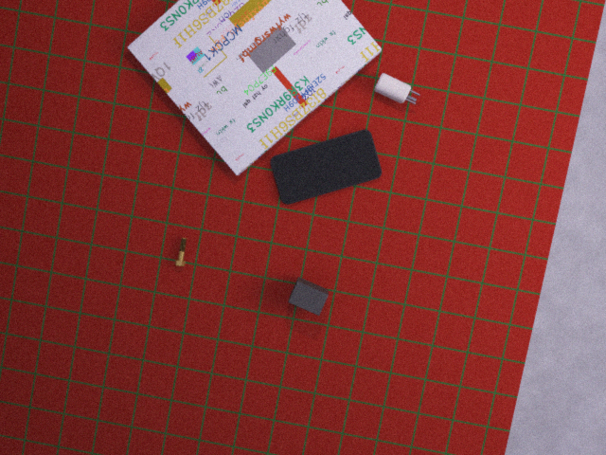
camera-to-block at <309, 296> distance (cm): 82.7
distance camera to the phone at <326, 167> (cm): 84.7
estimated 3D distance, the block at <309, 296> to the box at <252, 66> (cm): 31.9
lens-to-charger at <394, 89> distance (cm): 81.5
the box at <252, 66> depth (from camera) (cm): 82.7
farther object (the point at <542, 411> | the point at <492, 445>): point at <542, 411>
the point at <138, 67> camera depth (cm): 85.1
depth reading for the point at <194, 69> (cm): 82.9
